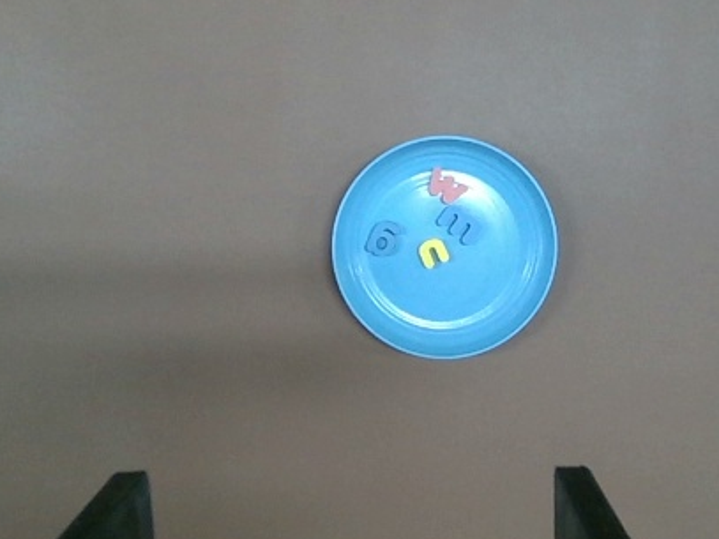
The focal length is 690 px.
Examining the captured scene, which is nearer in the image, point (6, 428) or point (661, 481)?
point (661, 481)

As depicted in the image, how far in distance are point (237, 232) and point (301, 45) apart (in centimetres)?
17.8

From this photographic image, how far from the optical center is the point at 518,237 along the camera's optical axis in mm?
603

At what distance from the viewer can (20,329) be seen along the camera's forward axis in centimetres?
66.2

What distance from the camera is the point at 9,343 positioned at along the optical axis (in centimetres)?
66.5

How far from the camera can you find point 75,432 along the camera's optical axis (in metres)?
0.674

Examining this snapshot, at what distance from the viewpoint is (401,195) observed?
610 mm

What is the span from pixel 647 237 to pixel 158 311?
1.489ft

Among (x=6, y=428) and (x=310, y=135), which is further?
(x=6, y=428)

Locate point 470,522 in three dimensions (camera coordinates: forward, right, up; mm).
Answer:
(656, 106, -239)

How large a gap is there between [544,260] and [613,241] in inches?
2.75

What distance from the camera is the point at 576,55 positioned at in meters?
0.584

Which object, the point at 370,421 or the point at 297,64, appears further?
the point at 370,421

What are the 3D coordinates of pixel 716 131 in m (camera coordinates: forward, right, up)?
(0.583, 0.318, 0.123)

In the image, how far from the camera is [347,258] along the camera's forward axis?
2.003 ft

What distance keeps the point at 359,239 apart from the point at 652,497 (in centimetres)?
36.7

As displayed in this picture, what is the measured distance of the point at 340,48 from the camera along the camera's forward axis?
600 millimetres

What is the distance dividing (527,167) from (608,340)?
0.577ft

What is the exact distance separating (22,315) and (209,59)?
0.298 meters

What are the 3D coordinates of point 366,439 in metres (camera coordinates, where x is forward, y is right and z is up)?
(0.652, 0.008, -0.158)

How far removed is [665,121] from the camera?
58.6cm
